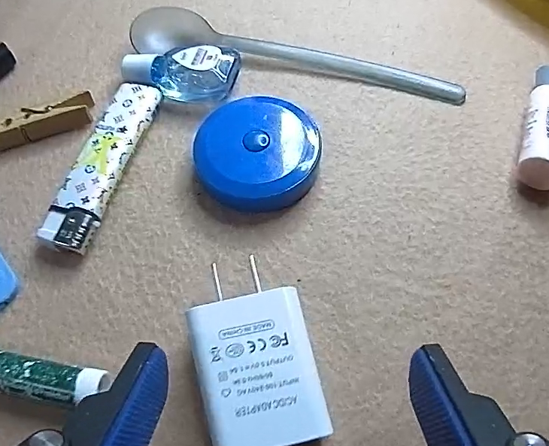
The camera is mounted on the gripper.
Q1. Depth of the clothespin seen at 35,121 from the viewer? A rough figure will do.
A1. Maybe 19 cm.

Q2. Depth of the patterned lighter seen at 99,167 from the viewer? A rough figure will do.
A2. Maybe 18 cm.

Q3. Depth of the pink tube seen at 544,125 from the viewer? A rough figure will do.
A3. Maybe 18 cm.

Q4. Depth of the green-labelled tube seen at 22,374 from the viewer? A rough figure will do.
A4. Maybe 13 cm.

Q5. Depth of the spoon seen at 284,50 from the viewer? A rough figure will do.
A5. Maybe 21 cm.

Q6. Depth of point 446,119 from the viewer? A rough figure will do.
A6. Maybe 20 cm.

